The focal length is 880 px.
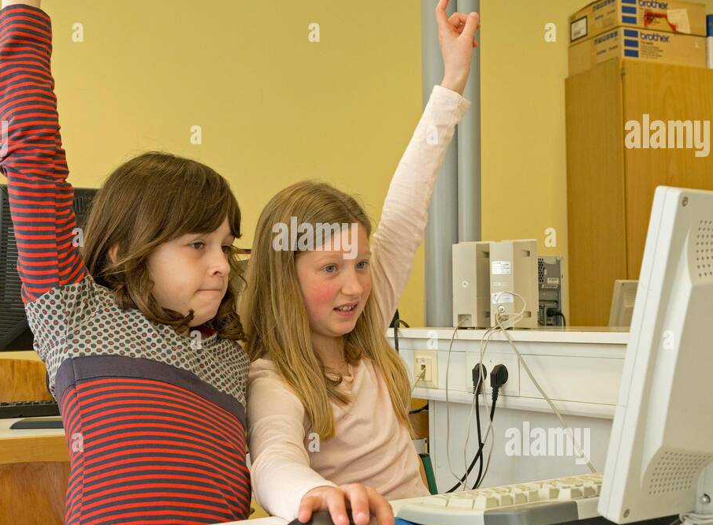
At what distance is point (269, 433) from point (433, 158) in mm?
670

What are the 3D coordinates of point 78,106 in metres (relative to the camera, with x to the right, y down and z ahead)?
(-1.10, -0.62, 3.45)

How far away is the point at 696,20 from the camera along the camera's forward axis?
4.29 metres

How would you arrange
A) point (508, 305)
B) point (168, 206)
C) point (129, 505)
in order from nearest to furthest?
point (129, 505), point (168, 206), point (508, 305)

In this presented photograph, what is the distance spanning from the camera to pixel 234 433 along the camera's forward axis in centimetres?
120

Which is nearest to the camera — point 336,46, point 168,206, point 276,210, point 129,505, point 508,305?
point 129,505

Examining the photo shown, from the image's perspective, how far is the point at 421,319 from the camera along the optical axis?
3958mm

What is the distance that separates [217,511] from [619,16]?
11.6 feet

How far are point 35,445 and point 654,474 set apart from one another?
55.1 inches

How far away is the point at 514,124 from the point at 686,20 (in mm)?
928

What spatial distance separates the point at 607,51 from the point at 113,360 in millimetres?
3512

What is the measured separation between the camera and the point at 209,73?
3682 mm

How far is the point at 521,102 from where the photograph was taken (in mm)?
4284

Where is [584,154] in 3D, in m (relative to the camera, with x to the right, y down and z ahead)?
(1.08, -0.51, 4.25)

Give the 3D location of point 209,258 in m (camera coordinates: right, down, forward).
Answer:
(-0.22, -0.01, 1.29)

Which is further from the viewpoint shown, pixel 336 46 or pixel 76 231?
pixel 336 46

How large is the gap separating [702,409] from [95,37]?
10.3 ft

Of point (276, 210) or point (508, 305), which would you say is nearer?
point (276, 210)

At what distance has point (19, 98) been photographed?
1.20m

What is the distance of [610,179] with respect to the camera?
4.10m

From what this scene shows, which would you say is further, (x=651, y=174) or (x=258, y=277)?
(x=651, y=174)

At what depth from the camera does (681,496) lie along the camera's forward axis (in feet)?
2.88

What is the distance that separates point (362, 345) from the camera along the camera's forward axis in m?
1.54
